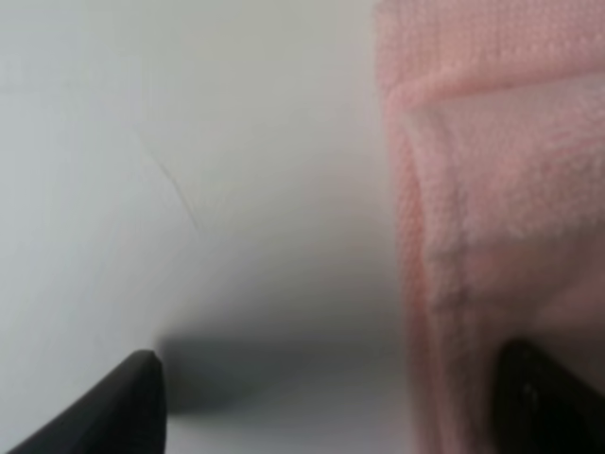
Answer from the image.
Prompt: the depth at point (100, 97) in mm?
Response: 106

Prompt: What's the camera depth reading for point (416, 256) in mm?
Response: 113

Prompt: How far does point (439, 219) lie from the point of view of this shot in mm?
Response: 108

Prompt: Point (77, 301): more than 70 mm from the lens or not? (Y/N)
Response: Y

